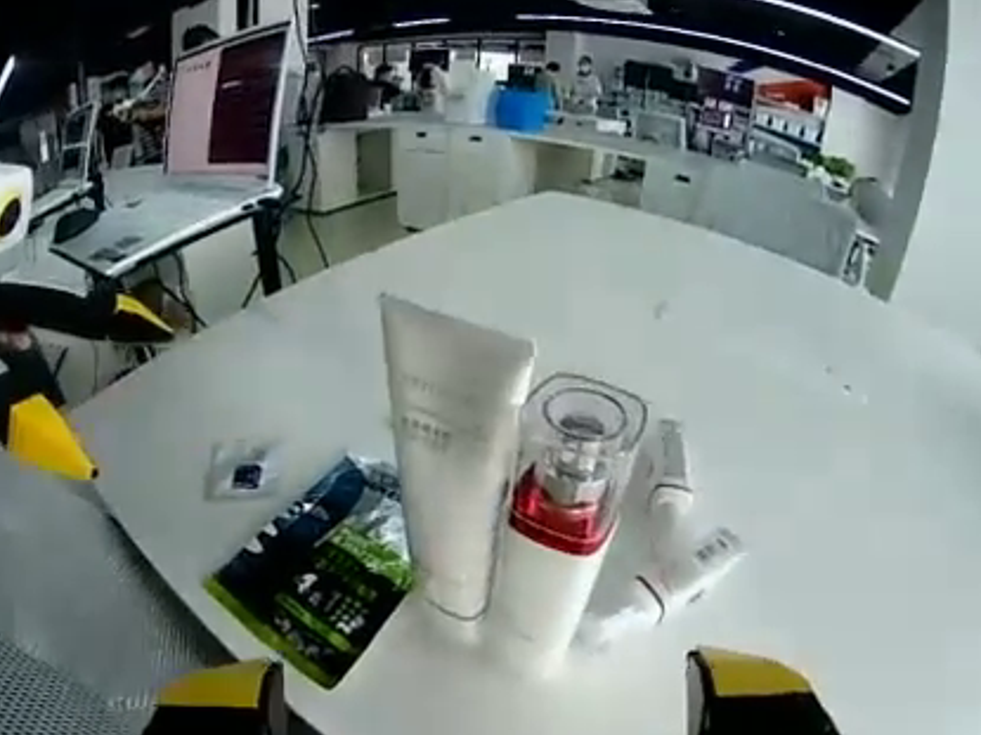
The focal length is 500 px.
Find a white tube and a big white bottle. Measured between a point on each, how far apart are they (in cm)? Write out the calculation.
White tube: pixel (457, 376), depth ≈ 16.1 cm
Big white bottle: pixel (582, 424), depth ≈ 15.4 cm
Gap across the image ≈ 4.3 cm
Depth gap = 16.1 - 15.4 = 0.7 cm
Distance = sqrt(gap across the image^2 + depth gap^2) = sqrt(4.3^2 + 0.7^2) = 4.4 cm
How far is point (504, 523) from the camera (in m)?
0.183
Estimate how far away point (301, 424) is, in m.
0.398
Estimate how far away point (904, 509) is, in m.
0.344
